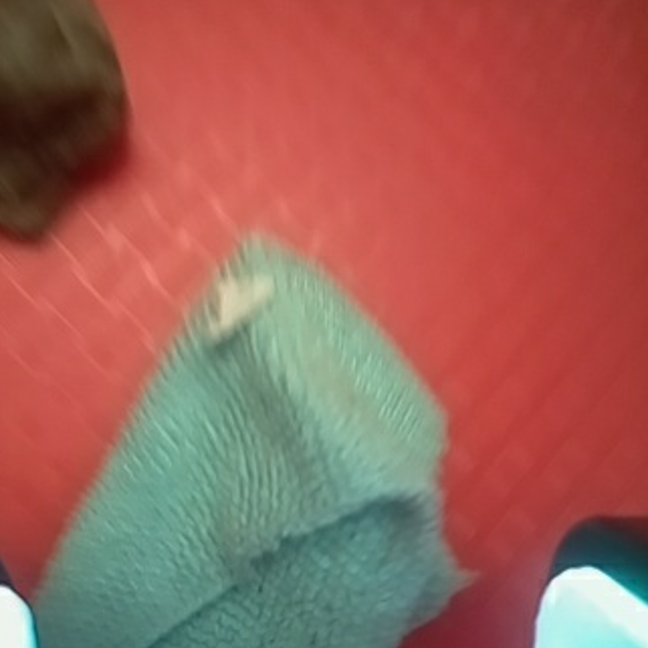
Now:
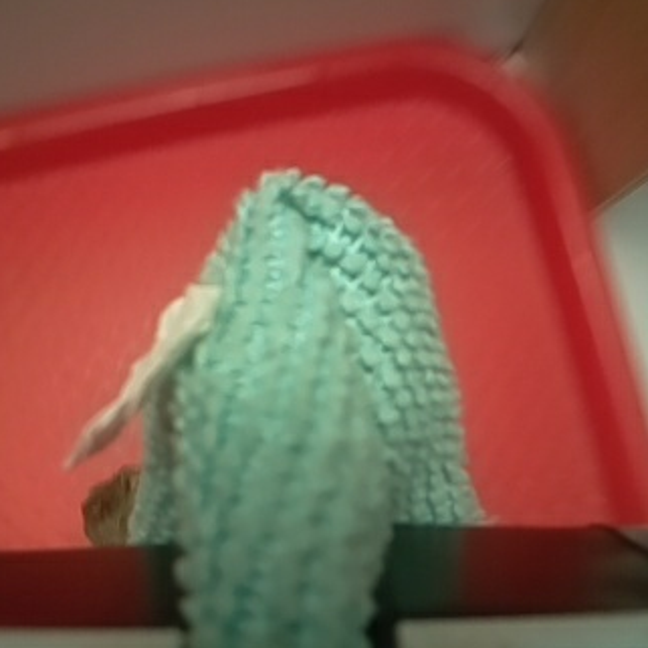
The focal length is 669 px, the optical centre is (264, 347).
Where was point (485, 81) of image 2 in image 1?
out of view
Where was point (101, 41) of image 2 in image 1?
out of view
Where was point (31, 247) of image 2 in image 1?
out of view
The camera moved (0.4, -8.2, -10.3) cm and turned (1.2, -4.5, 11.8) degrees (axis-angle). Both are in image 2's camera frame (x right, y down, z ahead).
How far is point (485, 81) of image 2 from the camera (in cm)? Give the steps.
Same point in image 1: out of view, so can't triangulate
Estimated depth ≈ 23.6 cm
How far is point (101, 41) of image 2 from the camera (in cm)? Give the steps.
Same point in image 1: out of view, so can't triangulate
Estimated depth ≈ 20.9 cm
